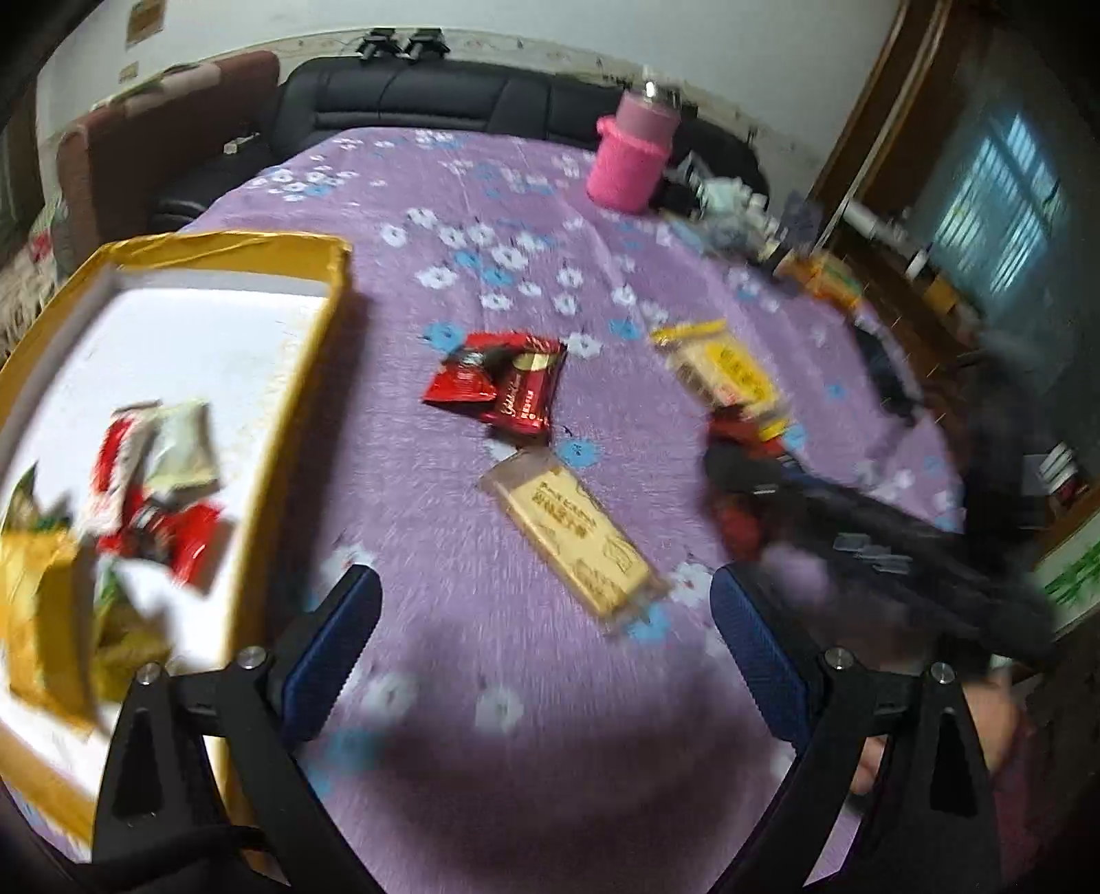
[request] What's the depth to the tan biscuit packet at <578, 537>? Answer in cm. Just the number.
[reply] 17.5
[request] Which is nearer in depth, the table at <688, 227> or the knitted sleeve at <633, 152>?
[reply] knitted sleeve
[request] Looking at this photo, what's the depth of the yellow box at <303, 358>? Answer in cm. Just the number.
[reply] 14.7
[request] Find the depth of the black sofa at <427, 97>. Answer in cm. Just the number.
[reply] 93.1
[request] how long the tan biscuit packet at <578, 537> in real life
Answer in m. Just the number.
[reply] 0.092
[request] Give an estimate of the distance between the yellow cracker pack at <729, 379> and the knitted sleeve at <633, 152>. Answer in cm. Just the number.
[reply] 29.8
